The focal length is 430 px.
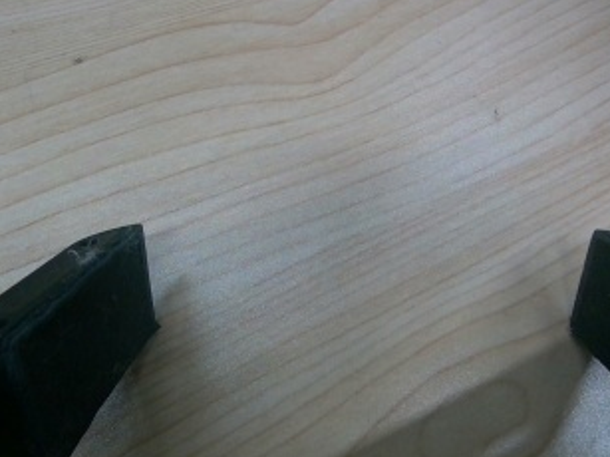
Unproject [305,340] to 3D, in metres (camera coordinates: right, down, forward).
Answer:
(0.000, 0.024, 0.094)

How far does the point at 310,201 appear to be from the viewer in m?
0.108

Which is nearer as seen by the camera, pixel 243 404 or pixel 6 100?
pixel 243 404

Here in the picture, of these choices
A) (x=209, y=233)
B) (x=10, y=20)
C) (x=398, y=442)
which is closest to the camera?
(x=398, y=442)

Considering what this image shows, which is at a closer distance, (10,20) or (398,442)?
(398,442)

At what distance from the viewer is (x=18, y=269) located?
10.3 centimetres

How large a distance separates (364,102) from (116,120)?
69mm

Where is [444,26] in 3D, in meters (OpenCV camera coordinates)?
(0.044, -0.063, 0.133)

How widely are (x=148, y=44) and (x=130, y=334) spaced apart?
0.095 metres

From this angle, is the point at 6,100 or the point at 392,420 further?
the point at 6,100

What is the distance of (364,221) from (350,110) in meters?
0.035

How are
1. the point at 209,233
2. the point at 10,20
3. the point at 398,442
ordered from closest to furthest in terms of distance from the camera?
1. the point at 398,442
2. the point at 209,233
3. the point at 10,20

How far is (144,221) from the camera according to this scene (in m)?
0.107

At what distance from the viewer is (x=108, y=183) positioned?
0.113m

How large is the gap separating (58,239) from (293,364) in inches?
2.54

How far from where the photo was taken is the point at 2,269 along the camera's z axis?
0.104 meters

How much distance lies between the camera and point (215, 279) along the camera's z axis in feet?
0.330

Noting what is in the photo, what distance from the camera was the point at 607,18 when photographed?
0.133 metres

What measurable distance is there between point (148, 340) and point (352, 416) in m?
0.046

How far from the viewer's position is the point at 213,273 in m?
0.101

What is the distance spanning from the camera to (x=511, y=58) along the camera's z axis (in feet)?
0.415

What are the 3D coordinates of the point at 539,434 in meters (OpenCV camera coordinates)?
(0.047, 0.041, 0.084)

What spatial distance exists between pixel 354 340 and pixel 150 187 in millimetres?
64
